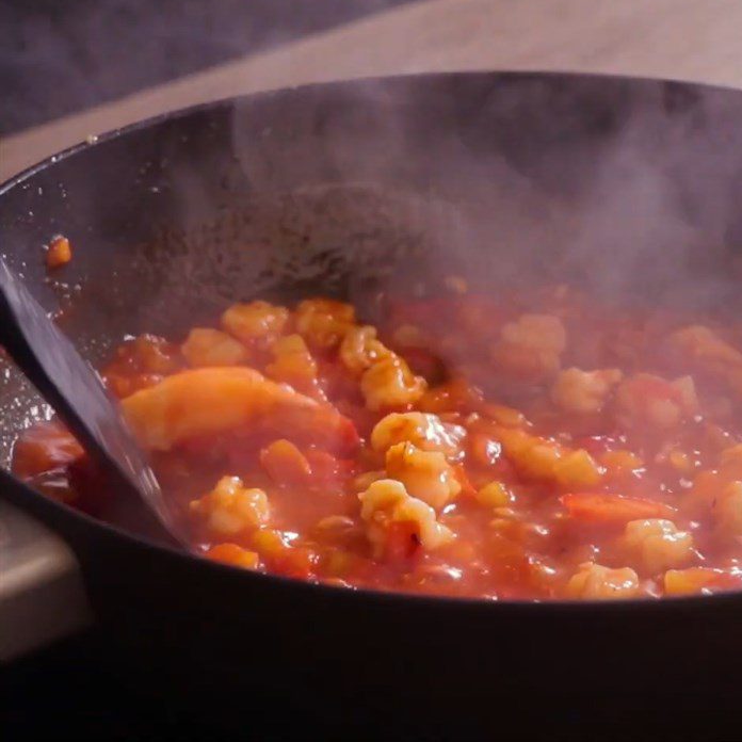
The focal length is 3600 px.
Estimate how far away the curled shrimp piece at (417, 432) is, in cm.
96.2
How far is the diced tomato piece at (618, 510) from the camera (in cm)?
94.0
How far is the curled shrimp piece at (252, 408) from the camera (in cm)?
95.8
